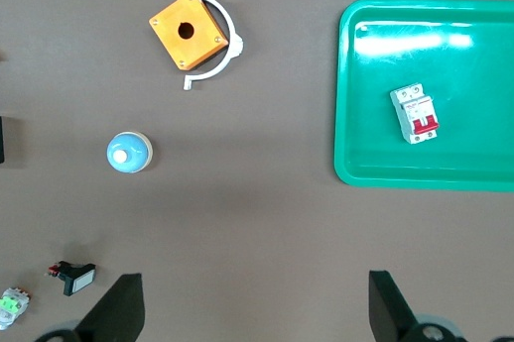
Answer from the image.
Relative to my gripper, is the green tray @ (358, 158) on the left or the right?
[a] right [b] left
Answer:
a
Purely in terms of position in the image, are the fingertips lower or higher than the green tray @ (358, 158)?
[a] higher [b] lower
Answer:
b
